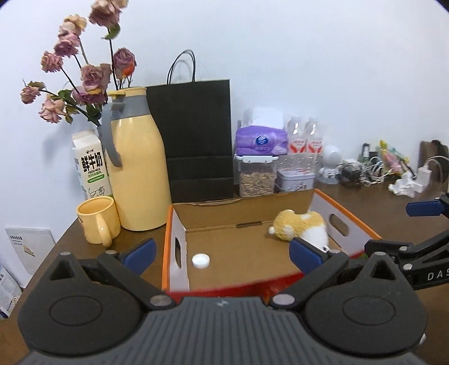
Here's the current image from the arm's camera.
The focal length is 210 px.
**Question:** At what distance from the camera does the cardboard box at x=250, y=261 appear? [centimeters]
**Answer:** roughly 35.2 cm

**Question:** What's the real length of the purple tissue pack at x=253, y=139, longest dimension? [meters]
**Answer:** roughly 0.137 m

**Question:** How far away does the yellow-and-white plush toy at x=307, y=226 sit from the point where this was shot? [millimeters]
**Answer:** roughly 356 mm

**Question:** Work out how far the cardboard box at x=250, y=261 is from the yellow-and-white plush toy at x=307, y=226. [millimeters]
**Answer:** roughly 123 mm

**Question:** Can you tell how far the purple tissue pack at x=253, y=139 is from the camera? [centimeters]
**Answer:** roughly 52.9 cm

